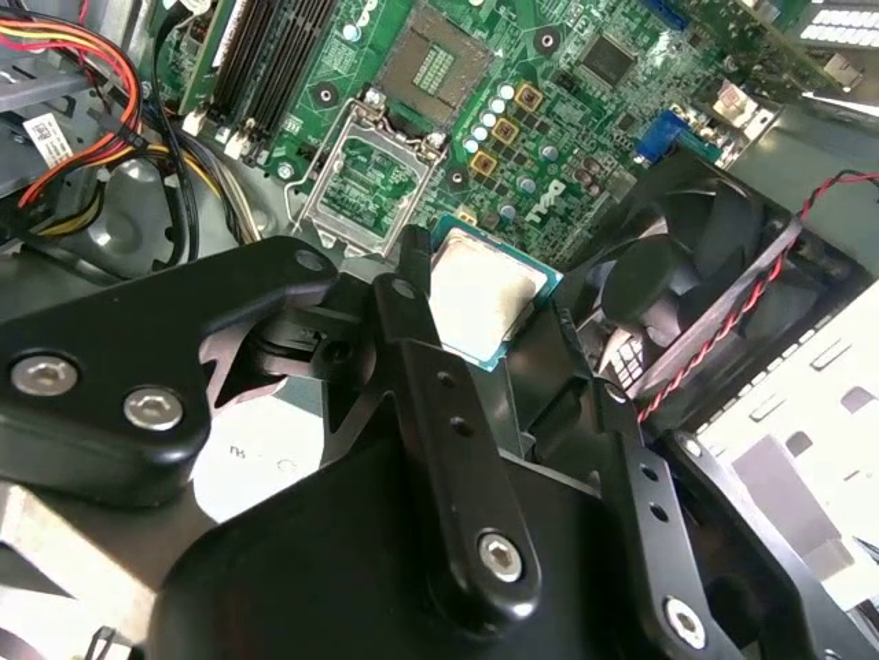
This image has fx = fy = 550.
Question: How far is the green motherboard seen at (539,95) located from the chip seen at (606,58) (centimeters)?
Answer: Going straight from the green motherboard seen at (539,95) to the chip seen at (606,58) covers 3.5 cm.

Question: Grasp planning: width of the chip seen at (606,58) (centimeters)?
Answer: A gripper closing on the chip seen at (606,58) needs an opening of about 2.1 cm.

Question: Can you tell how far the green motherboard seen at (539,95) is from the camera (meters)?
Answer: The green motherboard seen at (539,95) lies at roughly 0.253 m from the camera.

